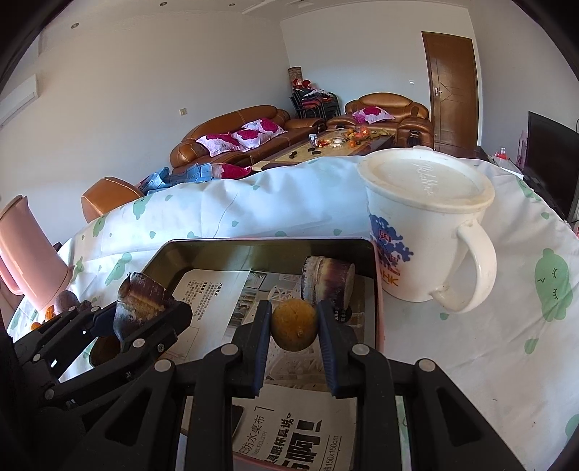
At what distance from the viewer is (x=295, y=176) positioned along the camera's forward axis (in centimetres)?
24.3

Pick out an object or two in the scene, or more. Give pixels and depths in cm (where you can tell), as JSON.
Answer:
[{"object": "small brownish-orange fruit", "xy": [294, 324], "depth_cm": 10.2}, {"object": "printed paper", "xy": [289, 430], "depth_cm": 9.8}, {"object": "pink jug", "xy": [29, 254]}, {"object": "white lidded mug", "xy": [427, 225], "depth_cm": 10.4}]

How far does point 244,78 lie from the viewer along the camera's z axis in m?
2.69

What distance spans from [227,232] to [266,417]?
7.67 inches

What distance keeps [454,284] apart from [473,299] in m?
0.04

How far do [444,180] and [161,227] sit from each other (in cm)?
32.6

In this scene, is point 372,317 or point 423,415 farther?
point 372,317

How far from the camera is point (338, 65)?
114.89 inches

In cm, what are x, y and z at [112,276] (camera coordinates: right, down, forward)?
(-27.4, 4.1, 25.5)

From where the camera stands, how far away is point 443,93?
2.33 metres

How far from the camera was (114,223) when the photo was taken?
0.973 feet

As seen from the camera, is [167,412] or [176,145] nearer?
[167,412]

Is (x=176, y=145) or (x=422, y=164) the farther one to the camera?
(x=176, y=145)

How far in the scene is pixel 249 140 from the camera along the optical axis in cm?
229.6

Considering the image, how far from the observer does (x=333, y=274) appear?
147mm

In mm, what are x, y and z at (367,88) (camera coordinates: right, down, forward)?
(1319, -2807, 2969)

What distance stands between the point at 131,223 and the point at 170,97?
9.099 feet

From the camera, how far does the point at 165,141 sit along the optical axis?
2.13 meters
